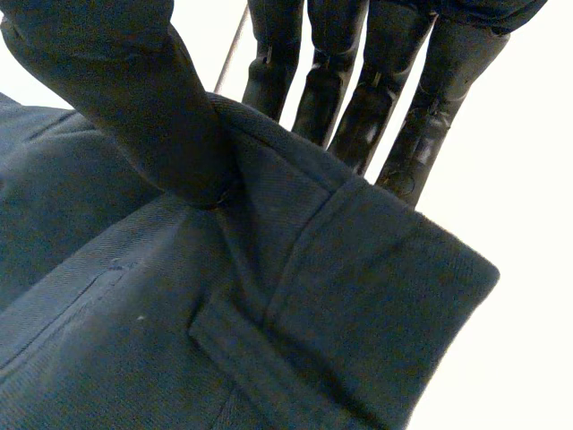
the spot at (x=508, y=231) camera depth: 438 mm
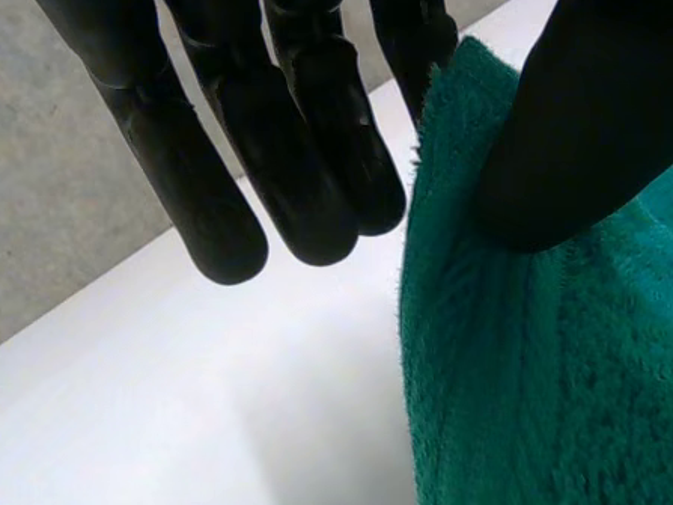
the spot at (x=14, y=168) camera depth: 572 mm
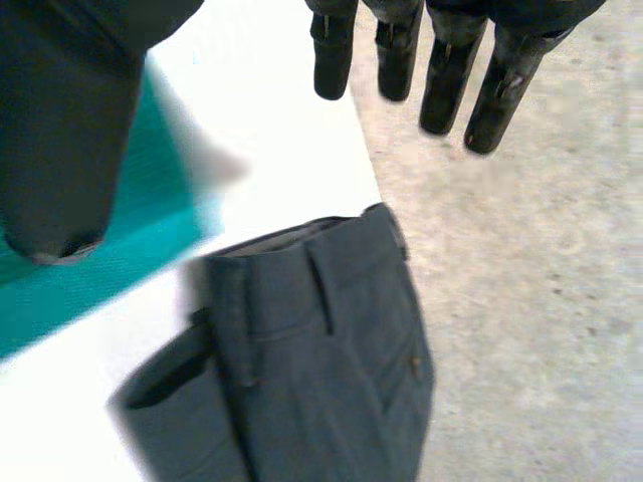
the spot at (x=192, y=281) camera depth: 212 mm
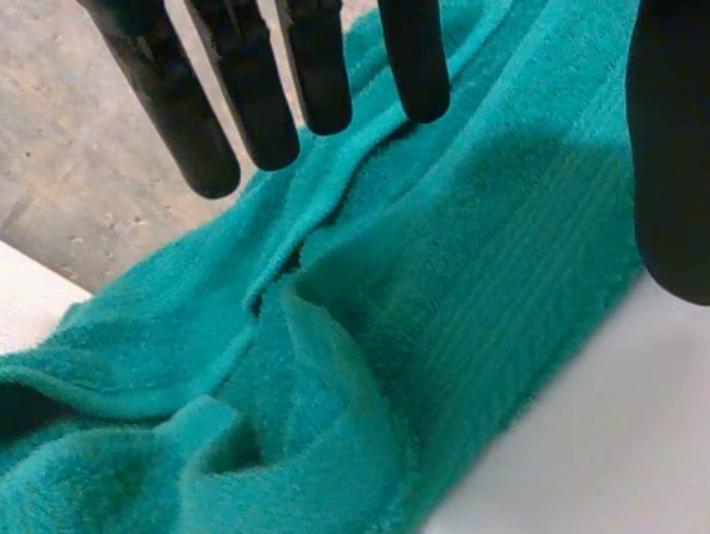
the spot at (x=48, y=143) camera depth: 446 mm
